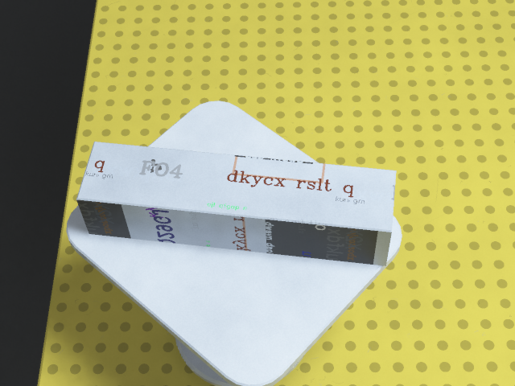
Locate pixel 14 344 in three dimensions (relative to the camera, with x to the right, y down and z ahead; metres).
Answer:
(-0.362, 0.226, 1.331)

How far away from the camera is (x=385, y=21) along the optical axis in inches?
31.79

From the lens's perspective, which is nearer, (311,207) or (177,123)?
(311,207)

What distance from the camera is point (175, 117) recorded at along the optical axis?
75.4cm

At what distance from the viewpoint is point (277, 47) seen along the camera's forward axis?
2.605ft

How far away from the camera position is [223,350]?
48.8 cm

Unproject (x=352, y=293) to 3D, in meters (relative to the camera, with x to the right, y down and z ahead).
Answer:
(0.054, 0.057, 0.505)

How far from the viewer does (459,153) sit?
723 millimetres

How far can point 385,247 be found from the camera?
1.626ft

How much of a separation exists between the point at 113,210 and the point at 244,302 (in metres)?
0.090

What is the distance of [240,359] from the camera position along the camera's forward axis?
0.485 m

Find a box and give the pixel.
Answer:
(239,203)

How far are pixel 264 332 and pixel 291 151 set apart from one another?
12.5 cm

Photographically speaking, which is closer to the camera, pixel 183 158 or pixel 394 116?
pixel 183 158

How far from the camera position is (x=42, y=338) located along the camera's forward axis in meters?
1.334

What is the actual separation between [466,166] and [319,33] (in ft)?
0.612

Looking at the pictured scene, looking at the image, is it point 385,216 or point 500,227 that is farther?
point 500,227

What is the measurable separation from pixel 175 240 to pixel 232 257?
35 millimetres
